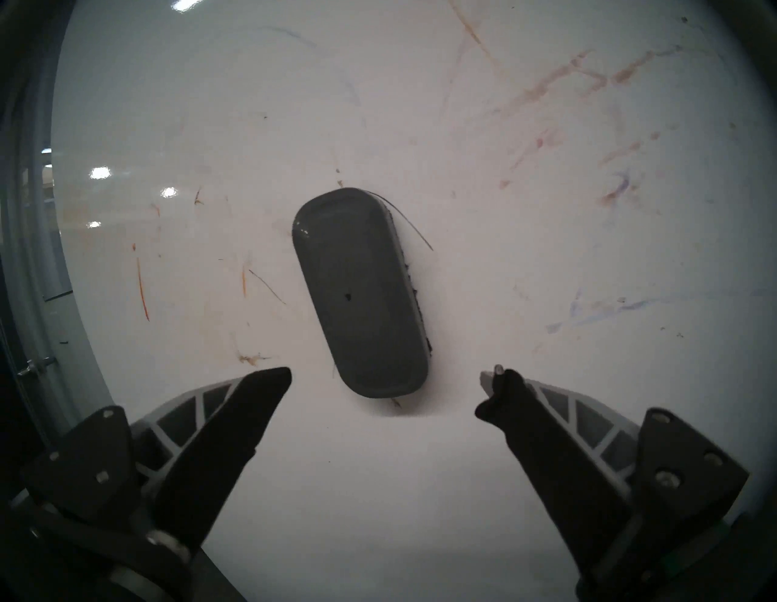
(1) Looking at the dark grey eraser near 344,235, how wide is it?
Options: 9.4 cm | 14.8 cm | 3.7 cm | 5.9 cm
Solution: 5.9 cm
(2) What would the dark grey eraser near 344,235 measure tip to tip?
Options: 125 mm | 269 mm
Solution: 125 mm
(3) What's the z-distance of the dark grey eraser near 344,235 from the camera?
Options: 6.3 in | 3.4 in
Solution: 6.3 in
